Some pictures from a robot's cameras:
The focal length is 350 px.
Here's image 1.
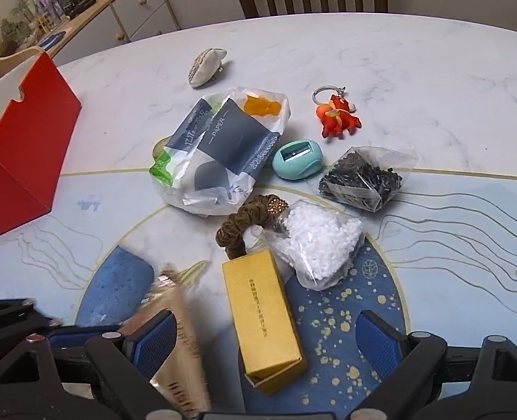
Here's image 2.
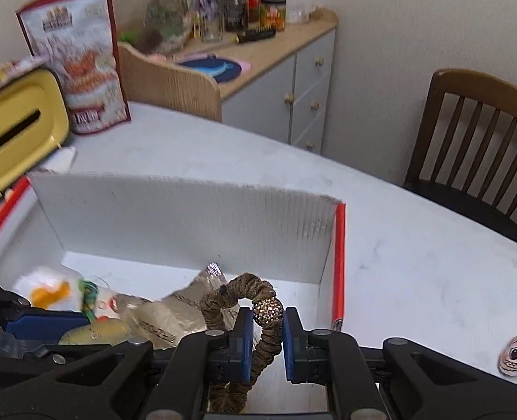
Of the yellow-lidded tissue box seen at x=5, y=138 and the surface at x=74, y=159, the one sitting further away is the surface at x=74, y=159.
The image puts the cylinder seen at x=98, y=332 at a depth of 18.3 centimeters.
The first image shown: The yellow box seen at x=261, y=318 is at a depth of 18.4 centimeters.
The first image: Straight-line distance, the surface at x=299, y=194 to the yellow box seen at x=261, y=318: 11.5 centimeters.
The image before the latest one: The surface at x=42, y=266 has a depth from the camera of 29.6 centimeters.
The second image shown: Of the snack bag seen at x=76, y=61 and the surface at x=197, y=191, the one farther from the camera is the snack bag seen at x=76, y=61.
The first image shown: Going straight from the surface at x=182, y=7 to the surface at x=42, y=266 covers 114.9 centimeters.
